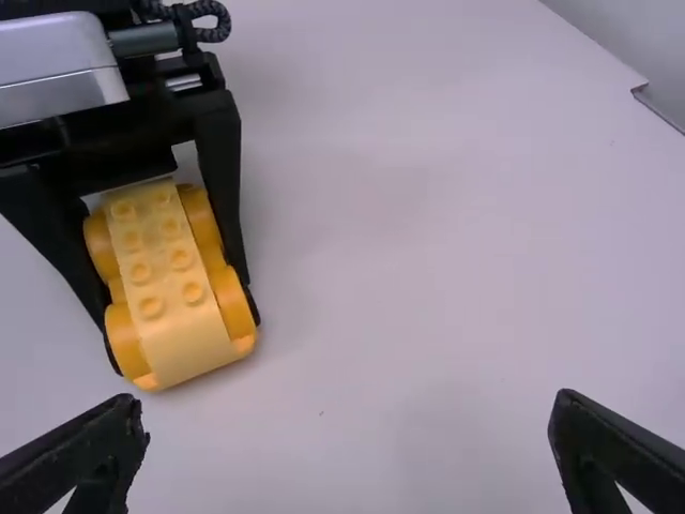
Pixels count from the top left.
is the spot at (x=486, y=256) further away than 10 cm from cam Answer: Yes.
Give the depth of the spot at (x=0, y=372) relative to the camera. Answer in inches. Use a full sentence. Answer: From the viewpoint of this photo, the spot at (x=0, y=372) is 7.2 in away.
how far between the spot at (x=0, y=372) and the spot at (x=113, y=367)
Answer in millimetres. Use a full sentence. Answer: Between the spot at (x=0, y=372) and the spot at (x=113, y=367), the distance is 52 mm.
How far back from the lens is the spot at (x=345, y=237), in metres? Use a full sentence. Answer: Looking through the camera, the spot at (x=345, y=237) is about 0.235 m away.
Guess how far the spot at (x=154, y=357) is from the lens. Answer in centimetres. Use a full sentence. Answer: The spot at (x=154, y=357) sits 16.2 cm from the camera.
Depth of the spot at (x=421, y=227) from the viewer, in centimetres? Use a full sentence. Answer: The spot at (x=421, y=227) appears at a camera distance of 24.3 cm.
